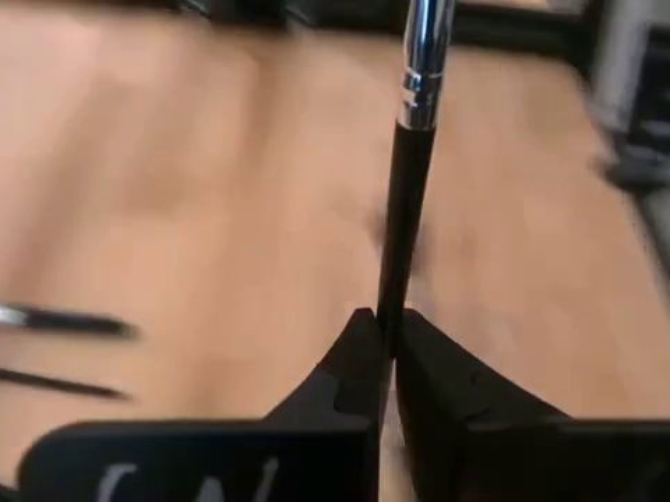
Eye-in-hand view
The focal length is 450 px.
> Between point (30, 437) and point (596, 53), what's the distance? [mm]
575 mm
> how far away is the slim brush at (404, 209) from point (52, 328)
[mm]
273 mm
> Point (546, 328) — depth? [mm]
306 mm
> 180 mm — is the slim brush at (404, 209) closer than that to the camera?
Yes
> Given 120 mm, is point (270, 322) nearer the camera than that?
No
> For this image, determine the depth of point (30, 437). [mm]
244 mm
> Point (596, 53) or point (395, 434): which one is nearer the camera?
Point (395, 434)
